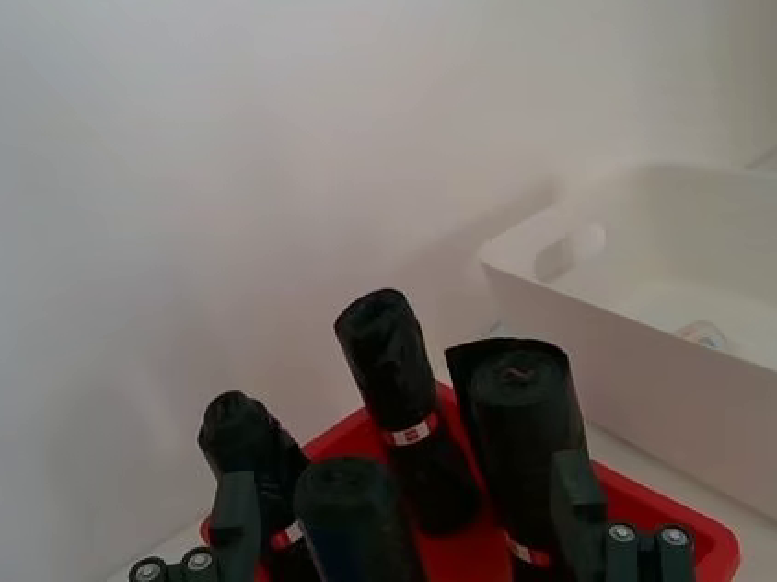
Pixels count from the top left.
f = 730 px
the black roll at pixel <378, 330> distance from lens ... 390 millimeters
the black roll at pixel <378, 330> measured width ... 37 millimeters
